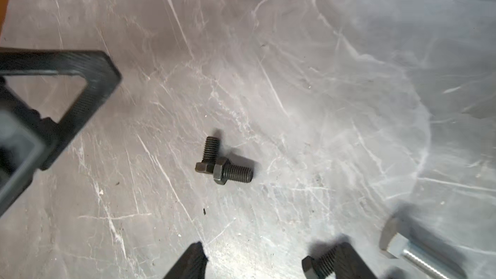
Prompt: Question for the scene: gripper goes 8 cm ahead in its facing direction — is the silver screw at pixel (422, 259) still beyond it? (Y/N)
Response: N

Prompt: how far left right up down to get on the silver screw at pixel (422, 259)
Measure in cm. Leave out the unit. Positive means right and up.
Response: [10.2, -6.0]

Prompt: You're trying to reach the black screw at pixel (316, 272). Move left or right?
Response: right

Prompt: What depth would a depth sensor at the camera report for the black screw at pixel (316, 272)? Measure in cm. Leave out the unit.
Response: 17.8

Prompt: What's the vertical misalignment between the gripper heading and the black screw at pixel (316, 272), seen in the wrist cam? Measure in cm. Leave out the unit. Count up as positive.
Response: -8.9

